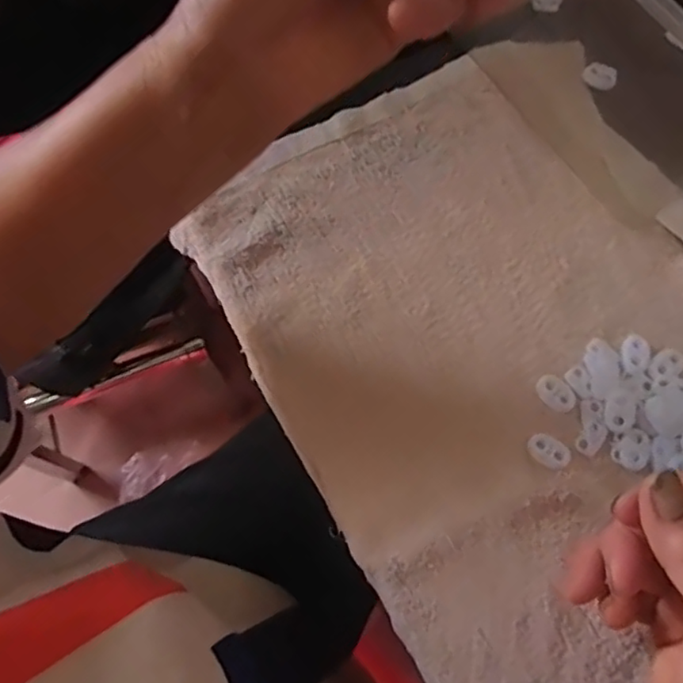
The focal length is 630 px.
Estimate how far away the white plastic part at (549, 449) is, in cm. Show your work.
Endpoints: (529, 439), (568, 463)
Real size: about 2.4 cm
Size in the image = sqrt((568 - 529)^2 + (463 - 439)^2) = 46 px
Distance = focal length * real size / size in the image = 630 * 2.4 / 46 = 32.9 cm
